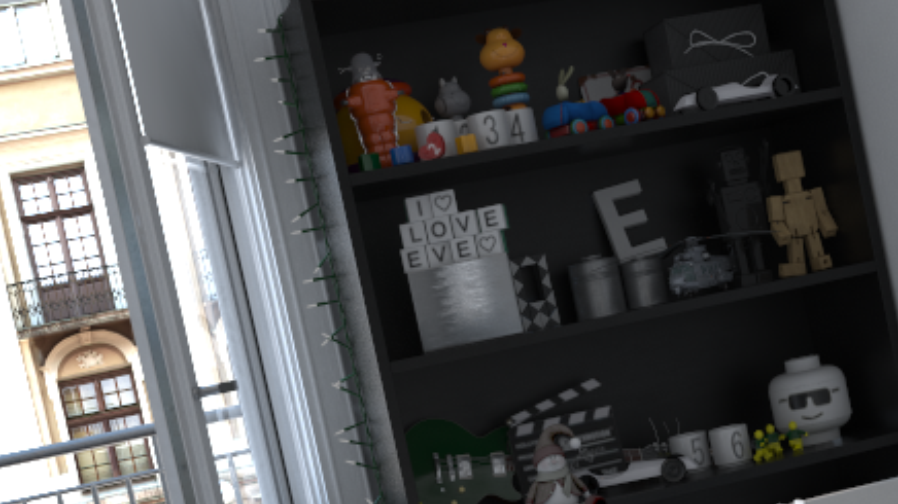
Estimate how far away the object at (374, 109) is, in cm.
301.9
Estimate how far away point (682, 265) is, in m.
3.180
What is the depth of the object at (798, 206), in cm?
327.6
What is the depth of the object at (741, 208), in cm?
331.4
